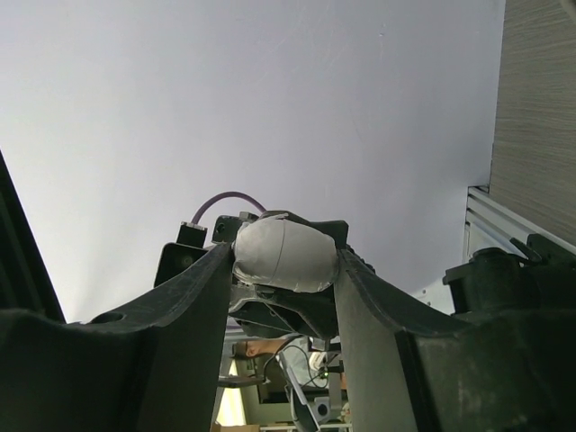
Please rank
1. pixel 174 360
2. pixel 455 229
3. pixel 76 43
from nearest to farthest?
1. pixel 174 360
2. pixel 76 43
3. pixel 455 229

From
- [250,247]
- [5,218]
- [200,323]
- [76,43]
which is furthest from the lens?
[5,218]

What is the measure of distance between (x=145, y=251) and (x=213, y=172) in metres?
0.238

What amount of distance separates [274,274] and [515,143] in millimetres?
545

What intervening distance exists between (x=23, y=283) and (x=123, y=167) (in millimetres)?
1732

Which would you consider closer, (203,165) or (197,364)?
(197,364)

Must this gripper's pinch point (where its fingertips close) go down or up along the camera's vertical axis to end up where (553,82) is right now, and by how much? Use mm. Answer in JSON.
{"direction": "up", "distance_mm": 183}

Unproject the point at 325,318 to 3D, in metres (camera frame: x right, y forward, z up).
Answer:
(0.019, 0.187, -0.054)

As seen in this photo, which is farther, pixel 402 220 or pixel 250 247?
pixel 402 220

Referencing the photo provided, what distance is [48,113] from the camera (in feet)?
2.168

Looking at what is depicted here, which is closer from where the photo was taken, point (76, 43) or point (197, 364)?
point (197, 364)

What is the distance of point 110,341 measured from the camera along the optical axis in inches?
1.82

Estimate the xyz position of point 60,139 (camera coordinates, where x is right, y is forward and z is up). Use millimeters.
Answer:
(-444, 677, 147)

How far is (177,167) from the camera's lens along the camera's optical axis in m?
0.693

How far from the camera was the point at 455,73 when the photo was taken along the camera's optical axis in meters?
0.622

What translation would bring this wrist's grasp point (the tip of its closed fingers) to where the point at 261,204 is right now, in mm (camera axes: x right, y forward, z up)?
(-54, 567, 40)

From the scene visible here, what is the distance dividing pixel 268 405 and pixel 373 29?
456.2 cm

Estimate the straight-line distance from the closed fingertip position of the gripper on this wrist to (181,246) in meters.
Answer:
0.153

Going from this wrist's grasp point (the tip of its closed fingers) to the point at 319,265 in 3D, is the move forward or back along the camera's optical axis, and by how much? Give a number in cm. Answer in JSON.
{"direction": "back", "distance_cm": 2.9}

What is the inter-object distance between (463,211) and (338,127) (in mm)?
309

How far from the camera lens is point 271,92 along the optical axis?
642 mm

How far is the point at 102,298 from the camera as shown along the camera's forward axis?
80.0 centimetres

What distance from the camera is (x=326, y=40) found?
2.003 feet

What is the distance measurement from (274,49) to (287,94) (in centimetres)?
7.9

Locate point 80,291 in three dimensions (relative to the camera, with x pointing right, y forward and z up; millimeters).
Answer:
(-475, 795, -172)

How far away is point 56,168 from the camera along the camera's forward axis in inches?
27.46

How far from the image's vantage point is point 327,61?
62.2 centimetres
